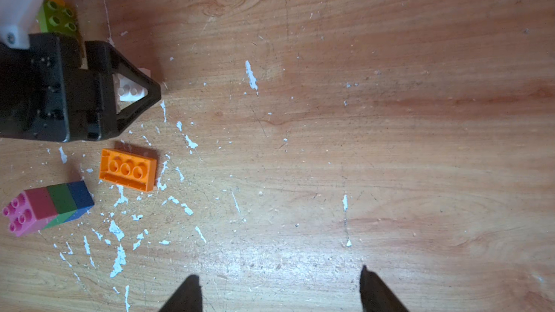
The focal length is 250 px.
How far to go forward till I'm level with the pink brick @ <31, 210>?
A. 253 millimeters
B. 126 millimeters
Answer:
B
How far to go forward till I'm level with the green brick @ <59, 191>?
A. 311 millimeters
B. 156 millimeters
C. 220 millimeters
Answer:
B
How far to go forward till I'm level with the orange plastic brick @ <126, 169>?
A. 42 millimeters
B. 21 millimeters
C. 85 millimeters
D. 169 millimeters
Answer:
D
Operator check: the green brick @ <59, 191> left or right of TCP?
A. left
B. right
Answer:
A
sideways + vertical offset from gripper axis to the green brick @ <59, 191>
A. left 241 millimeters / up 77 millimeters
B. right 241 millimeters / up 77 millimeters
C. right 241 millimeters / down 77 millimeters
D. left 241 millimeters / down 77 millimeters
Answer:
D
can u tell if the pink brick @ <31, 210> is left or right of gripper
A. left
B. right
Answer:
A
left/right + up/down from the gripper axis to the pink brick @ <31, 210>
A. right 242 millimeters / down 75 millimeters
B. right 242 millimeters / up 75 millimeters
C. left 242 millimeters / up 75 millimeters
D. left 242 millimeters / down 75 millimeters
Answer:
D
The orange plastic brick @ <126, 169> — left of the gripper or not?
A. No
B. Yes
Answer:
B
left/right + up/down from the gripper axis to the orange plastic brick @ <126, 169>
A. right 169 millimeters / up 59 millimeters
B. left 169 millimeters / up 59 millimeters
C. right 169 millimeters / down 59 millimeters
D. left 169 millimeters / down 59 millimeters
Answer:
D
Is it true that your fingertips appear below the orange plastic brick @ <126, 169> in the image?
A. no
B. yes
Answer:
B
